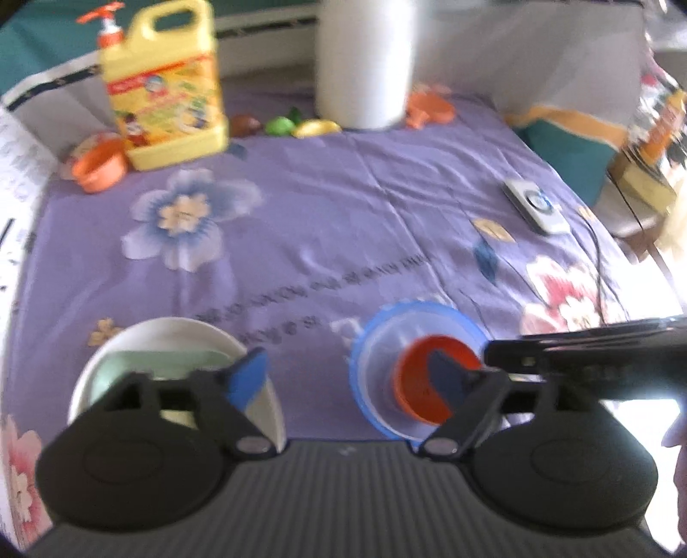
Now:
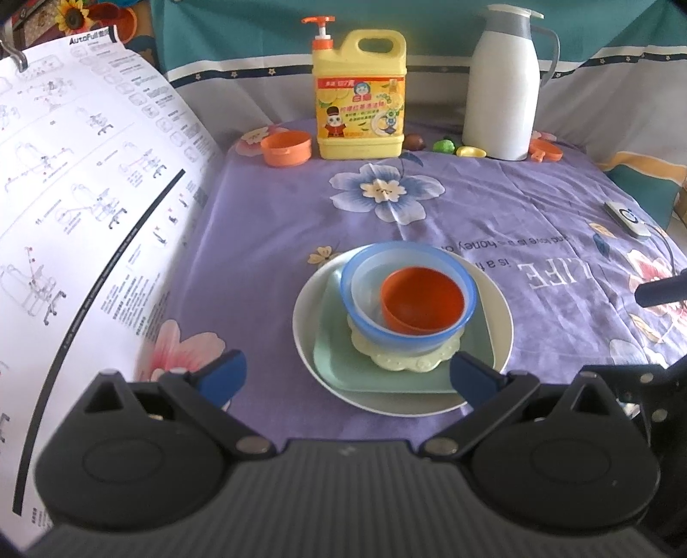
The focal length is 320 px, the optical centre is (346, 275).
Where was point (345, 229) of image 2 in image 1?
[130, 287]
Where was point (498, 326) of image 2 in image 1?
hidden
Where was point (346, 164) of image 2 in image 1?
[158, 176]
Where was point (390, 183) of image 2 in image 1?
[195, 200]
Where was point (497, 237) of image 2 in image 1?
[312, 274]
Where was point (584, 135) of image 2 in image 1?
[491, 85]
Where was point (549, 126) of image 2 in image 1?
[444, 74]
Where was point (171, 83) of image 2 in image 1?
[6, 108]
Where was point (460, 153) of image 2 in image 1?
[301, 132]
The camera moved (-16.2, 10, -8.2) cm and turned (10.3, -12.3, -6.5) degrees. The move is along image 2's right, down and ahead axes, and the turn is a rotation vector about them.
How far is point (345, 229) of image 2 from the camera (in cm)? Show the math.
Same point in image 1: (130, 287)
Lens distortion: too large to triangulate
Estimated depth: about 38.8 cm
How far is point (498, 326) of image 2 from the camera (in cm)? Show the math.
Same point in image 1: hidden, so can't triangulate
Estimated depth: about 24.9 cm
